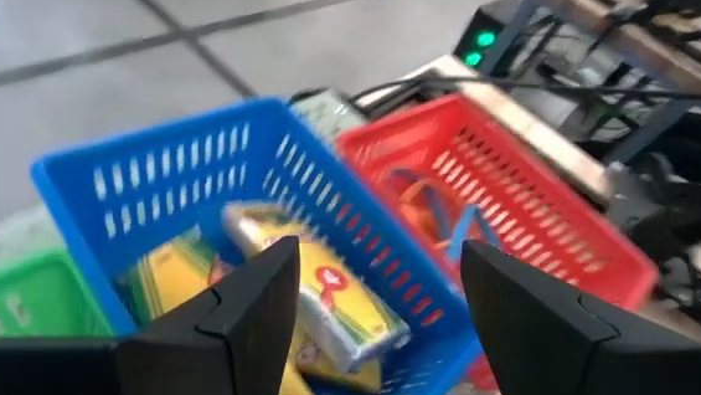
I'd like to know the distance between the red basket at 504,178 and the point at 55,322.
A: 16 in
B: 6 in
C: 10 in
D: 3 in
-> C
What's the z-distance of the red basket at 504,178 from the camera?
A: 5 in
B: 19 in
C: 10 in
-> C
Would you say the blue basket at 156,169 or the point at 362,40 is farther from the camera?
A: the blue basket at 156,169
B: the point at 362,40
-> B
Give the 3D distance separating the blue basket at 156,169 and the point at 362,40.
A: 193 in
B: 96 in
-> B
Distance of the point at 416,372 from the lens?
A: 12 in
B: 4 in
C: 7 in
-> C
